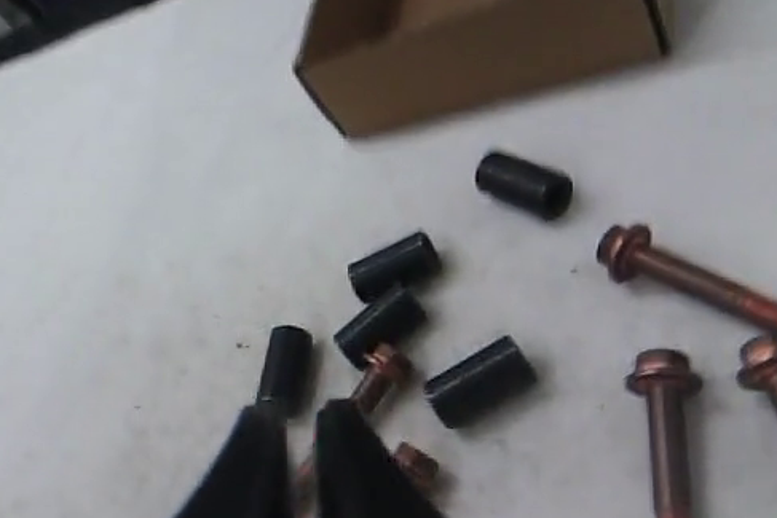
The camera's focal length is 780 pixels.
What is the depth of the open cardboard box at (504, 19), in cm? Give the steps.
Real span ≈ 15.0 cm
Endpoints: (308, 19), (662, 19)
Span in pixels = 662 - 308 = 354 px
Distance from the camera = focal length × real span / span in pixels = 780 × 15.0 / 354 = 33.1 cm
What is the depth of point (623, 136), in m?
0.29
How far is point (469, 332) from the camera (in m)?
0.28
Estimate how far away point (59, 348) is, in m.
0.41
